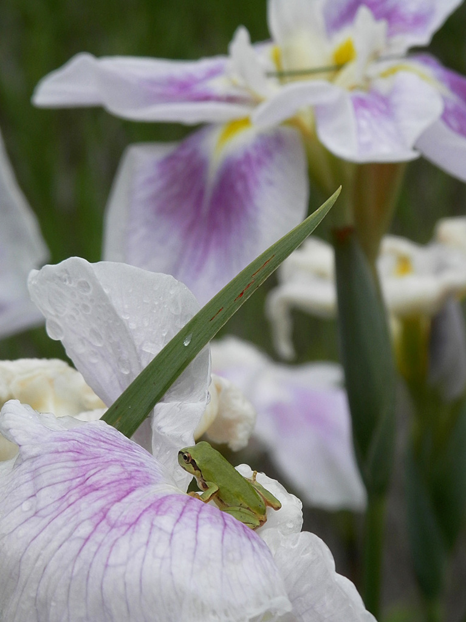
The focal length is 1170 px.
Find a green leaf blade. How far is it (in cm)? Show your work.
Pixel: (205, 328)
Endpoints: (111, 424), (339, 187)
Size in pixels = √((339 - 111)² + (424 - 187)²) = 329 px
Real size ≈ 7.5 cm
Depth = focal length × real size / size in pixels = 1170 × 7.5 / 329 = 26.7 cm
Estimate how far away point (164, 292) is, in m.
0.275
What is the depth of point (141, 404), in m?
0.267
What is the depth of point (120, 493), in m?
0.247
